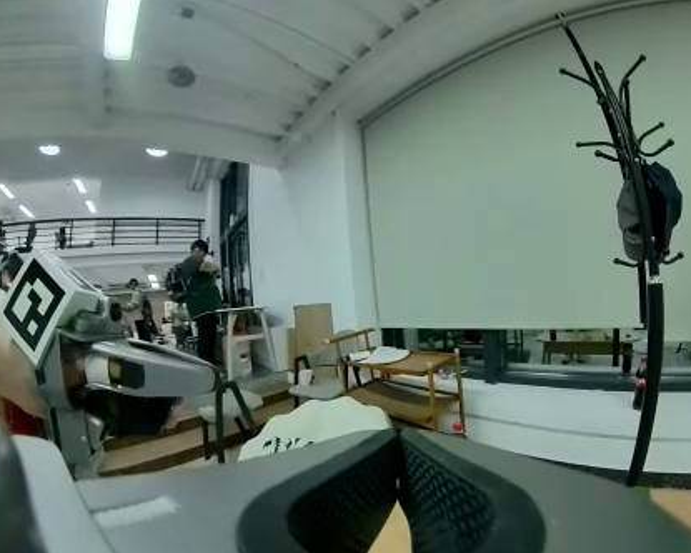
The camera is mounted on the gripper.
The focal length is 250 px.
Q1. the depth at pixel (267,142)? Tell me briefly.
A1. 9.0 feet, roughly.

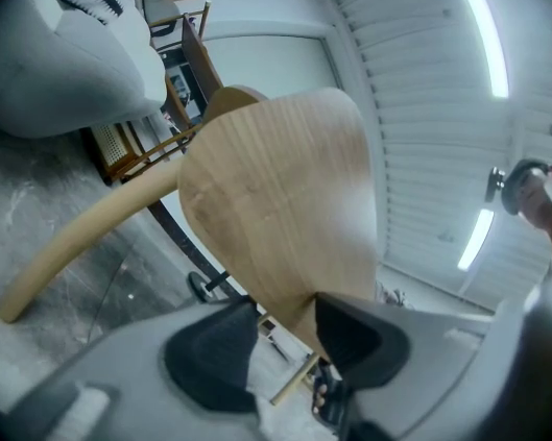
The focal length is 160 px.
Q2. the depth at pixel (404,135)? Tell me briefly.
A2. 5.4 feet, roughly.

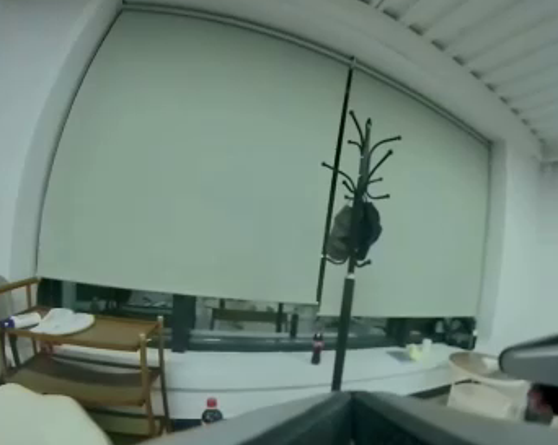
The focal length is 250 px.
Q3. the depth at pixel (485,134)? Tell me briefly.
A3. 6.3 feet, roughly.

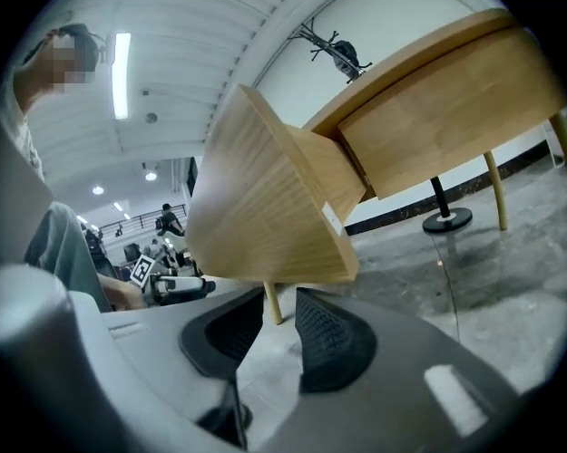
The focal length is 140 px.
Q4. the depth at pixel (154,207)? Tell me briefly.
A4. 18.5 feet, roughly.

